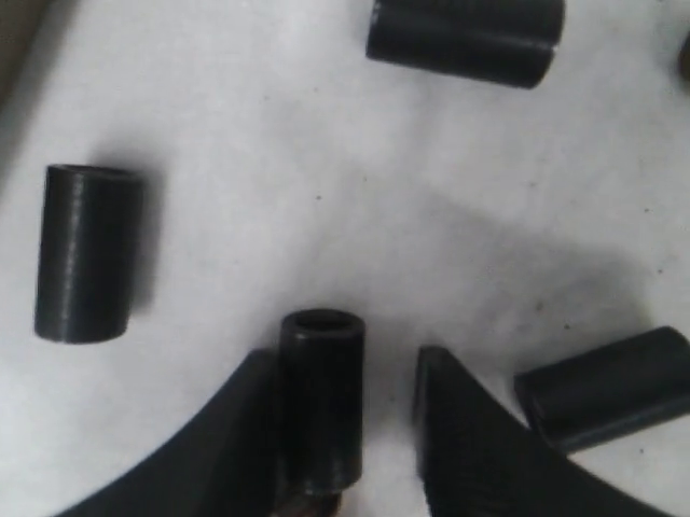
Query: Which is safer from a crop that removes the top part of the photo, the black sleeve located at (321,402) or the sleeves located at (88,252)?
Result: The black sleeve
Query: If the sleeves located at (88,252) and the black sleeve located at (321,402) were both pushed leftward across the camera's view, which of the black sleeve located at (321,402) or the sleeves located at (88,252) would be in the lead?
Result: The sleeves
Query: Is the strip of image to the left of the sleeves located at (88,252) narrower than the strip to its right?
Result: Yes
